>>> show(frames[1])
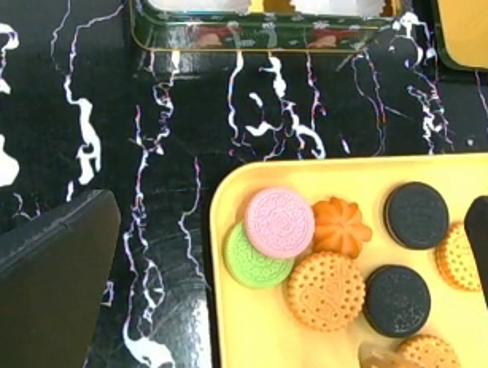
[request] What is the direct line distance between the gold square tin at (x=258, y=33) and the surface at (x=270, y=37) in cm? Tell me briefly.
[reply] approx 1.0cm
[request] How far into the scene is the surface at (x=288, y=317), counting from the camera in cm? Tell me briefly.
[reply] Roughly 38.7cm.
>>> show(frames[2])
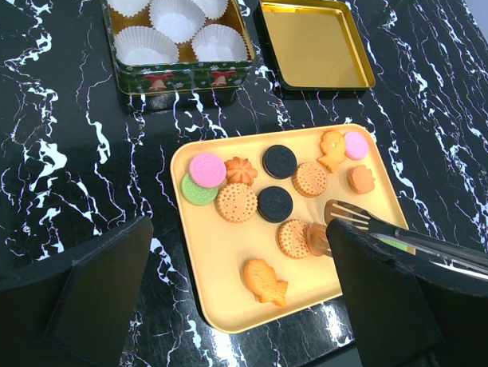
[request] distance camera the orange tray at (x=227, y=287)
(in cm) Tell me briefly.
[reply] Approximately 34.6cm.
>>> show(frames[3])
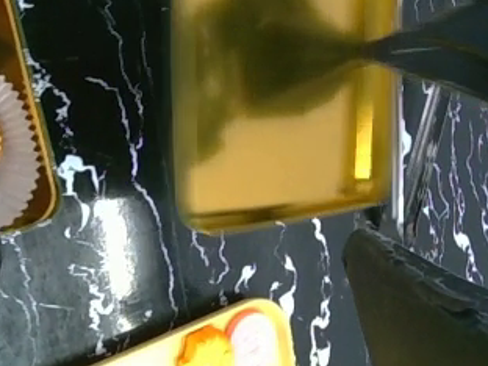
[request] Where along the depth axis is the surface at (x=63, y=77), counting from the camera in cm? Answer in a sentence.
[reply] I'd say 32.8cm.
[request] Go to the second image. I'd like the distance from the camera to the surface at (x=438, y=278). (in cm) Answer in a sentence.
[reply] It's 7.8cm away.
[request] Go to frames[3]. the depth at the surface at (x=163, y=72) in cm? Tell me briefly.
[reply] Somewhere near 37.4cm.
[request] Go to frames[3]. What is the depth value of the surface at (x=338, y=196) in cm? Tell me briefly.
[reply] About 36.1cm.
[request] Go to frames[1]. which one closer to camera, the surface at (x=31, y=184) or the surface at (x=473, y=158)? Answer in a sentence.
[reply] That would be the surface at (x=31, y=184).
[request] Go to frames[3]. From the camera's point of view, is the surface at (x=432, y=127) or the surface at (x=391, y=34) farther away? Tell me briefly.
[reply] Farther: the surface at (x=432, y=127)
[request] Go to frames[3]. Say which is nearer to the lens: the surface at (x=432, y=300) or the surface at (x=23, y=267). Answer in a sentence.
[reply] The surface at (x=432, y=300) is nearer the lens.
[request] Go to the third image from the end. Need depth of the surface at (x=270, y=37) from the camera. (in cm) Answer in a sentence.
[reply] The camera is 39.7cm from the surface at (x=270, y=37).
